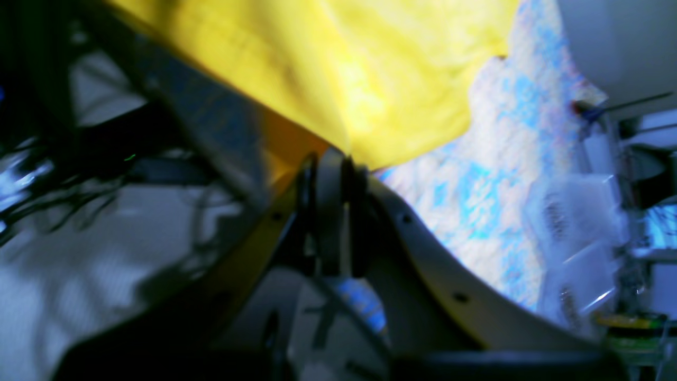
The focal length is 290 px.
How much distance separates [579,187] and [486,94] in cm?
20.2

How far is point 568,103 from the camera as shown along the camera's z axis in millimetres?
693

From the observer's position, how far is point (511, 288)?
1.247ft

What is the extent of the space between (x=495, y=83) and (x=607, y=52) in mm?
527

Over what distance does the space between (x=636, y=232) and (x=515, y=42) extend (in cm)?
105.7

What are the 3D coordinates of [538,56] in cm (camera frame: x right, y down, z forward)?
(39.6, -26.6, 57.1)

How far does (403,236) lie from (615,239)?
55.1 cm

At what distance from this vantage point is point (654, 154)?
1893mm

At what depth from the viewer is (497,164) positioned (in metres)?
0.394

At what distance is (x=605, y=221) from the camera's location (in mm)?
431

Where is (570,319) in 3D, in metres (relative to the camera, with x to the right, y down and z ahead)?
(0.362, 0.202, 0.448)

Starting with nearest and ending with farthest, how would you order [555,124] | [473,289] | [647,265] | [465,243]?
1. [473,289]
2. [465,243]
3. [555,124]
4. [647,265]

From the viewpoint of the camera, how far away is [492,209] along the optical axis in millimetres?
369

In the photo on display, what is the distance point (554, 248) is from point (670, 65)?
0.571m

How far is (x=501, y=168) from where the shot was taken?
1.313 feet

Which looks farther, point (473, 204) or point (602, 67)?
point (602, 67)

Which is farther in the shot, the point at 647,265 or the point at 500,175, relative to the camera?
the point at 647,265

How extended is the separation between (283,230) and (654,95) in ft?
3.243

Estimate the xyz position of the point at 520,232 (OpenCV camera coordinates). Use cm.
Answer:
(26.4, 6.0, 42.1)

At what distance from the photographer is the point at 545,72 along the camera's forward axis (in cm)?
58.8

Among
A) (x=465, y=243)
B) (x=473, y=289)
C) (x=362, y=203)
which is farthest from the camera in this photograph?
(x=465, y=243)

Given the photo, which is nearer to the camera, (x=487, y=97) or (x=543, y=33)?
(x=487, y=97)

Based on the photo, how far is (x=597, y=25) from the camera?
0.670 metres
